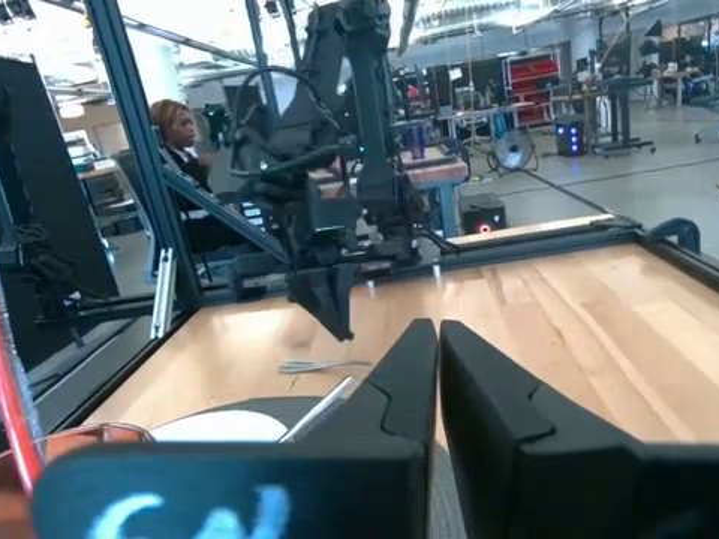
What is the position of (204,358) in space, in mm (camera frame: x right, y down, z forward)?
(-205, 118, 661)

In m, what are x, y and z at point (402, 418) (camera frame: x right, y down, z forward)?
(0.006, 0.019, 0.063)

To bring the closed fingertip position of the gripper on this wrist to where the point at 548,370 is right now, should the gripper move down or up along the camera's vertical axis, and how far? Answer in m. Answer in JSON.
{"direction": "down", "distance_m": 0.081}

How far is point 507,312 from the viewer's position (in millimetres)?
608

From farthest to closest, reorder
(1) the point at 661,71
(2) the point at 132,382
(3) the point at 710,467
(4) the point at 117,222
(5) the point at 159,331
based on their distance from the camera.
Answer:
(1) the point at 661,71, (4) the point at 117,222, (5) the point at 159,331, (2) the point at 132,382, (3) the point at 710,467

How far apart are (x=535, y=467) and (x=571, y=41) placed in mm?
5000

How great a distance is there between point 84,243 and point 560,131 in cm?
395.4

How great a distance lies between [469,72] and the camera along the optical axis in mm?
4286

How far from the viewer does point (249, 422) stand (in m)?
0.47

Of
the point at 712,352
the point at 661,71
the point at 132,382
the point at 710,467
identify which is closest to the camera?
the point at 710,467

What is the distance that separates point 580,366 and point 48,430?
560 mm

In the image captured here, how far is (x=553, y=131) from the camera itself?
4417 millimetres

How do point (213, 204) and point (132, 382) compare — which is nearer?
point (132, 382)

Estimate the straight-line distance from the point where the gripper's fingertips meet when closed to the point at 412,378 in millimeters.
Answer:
34

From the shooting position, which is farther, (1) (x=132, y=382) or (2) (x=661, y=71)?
(2) (x=661, y=71)

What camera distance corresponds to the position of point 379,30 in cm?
60.2

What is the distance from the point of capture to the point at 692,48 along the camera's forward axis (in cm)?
418.2

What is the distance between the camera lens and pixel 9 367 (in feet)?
0.64

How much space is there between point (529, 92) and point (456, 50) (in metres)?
0.77

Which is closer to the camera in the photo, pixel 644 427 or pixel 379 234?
pixel 644 427

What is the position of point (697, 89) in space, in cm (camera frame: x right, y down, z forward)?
(312.8, -167.3, 427.4)

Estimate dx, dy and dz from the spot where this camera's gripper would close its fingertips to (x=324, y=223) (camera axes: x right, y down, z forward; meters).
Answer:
(-0.053, -0.065, 0.402)

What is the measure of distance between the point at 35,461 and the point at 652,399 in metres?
0.42

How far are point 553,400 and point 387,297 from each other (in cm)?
67.0

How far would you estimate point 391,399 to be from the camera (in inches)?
2.72

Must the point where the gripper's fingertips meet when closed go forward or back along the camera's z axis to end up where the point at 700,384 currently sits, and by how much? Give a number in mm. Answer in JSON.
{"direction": "forward", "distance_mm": 290}

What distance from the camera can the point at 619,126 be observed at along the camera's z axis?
173.86 inches
